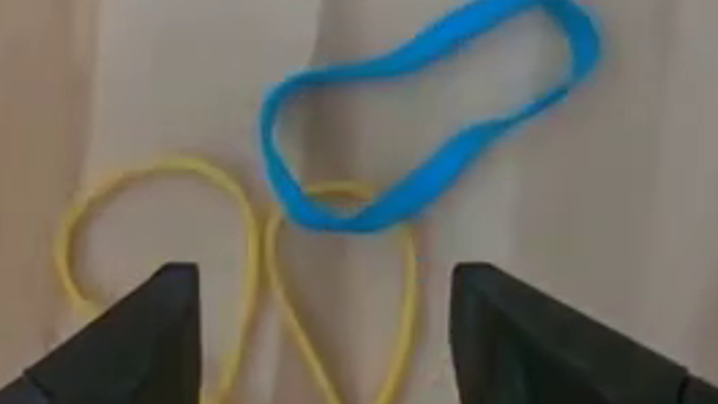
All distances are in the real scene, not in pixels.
(1) Could you work out the distance between the spot at column 348, row 358 and the spot at column 116, row 69?
Solution: 77 millimetres.
(2) Length of the straight line joining the spot at column 533, row 318 and the spot at column 167, row 227?
Solution: 102 millimetres.
(3) how far away is the spot at column 533, row 318 from the camera in this shot
Solution: 92 millimetres.
